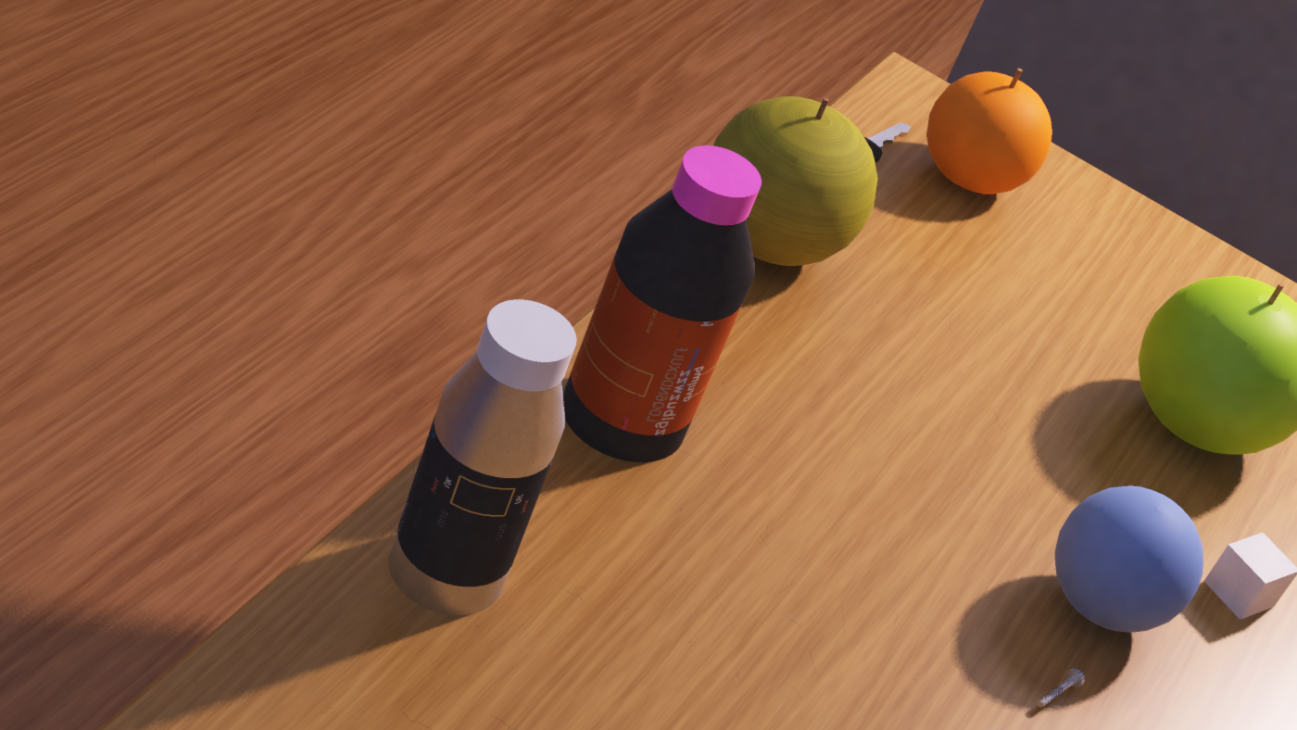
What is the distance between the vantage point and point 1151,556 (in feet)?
2.733

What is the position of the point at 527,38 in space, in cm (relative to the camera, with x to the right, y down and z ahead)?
(-13.5, -36.6, 247.3)

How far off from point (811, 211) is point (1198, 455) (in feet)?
0.675

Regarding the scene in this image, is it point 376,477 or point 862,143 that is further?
point 376,477

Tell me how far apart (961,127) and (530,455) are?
15.76 inches

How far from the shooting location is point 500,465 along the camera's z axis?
725mm

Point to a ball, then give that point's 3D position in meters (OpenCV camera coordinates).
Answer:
[1128, 559], at (0.181, 0.073, 0.834)

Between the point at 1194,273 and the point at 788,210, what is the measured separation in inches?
10.09

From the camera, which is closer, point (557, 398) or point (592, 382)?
point (557, 398)

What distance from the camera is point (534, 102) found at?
2.382 m

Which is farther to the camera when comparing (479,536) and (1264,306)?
(1264,306)

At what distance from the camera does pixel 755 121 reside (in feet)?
3.126

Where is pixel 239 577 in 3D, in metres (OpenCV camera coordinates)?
(-0.325, 0.169, 1.753)

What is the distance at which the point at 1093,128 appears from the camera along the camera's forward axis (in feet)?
4.510

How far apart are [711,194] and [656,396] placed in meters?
0.089

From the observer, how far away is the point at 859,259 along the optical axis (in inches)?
39.75

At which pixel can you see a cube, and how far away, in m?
[1251, 575], 0.891 m

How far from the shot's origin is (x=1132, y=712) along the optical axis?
0.839 metres

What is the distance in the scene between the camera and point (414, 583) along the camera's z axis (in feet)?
2.513
